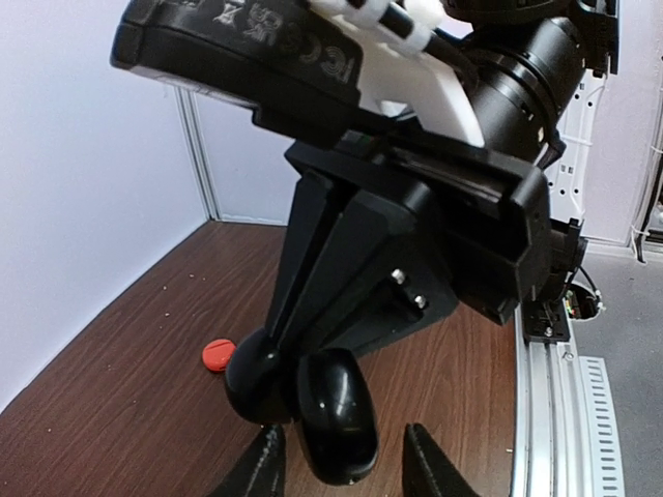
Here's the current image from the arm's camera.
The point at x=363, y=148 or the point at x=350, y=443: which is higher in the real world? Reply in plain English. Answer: Of the point at x=363, y=148 and the point at x=350, y=443, the point at x=363, y=148 is higher.
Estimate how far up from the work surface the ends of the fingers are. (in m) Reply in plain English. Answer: The fingertips are 0.25 m off the work surface.
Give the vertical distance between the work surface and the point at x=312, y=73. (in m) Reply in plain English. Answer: Relative to the work surface, the height of the point at x=312, y=73 is 0.34 m.
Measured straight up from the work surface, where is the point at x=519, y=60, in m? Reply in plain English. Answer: Relative to the work surface, the height of the point at x=519, y=60 is 0.34 m.
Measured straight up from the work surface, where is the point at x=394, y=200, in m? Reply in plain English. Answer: Relative to the work surface, the height of the point at x=394, y=200 is 0.30 m.
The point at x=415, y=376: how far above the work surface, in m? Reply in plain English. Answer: The point at x=415, y=376 is 0.00 m above the work surface.
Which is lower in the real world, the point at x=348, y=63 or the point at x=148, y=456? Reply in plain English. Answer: Of the point at x=348, y=63 and the point at x=148, y=456, the point at x=148, y=456 is lower.
